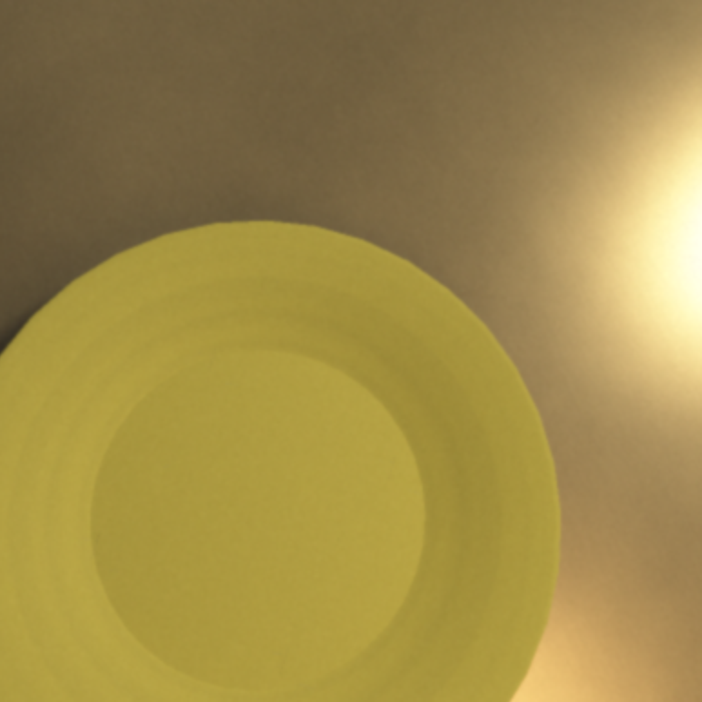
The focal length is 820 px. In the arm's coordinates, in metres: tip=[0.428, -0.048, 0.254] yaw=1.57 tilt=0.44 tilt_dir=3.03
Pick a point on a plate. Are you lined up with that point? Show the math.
Plate: pixel (251, 536)
Where the gripper would land: (284, 524)
Error right in the image ≈ -0.014 m
Error up in the image ≈ -0.005 m
Image right, in the arm's axes = (cos(yaw), sin(yaw)) = (cos(1.57), sin(1.57)) = (0.001, 1.000)
Image up, in the arm's axes = (-sin(yaw), cos(yaw)) = (-1.000, 0.001)
Move = error right × image right + error up × image up = -0.014 × (0.001, 1.000) + (-0.005) × (-1.000, 0.001) = (0.005, -0.014) m
New position = tip + move = (0.428, -0.048) + (0.005, -0.014) = (0.433, -0.062) m
Distance to move = √(0.005² + (-0.014)²) = 0.015 m
Lined up (within 0.02 m)? 0.015 < 0.02, so yes
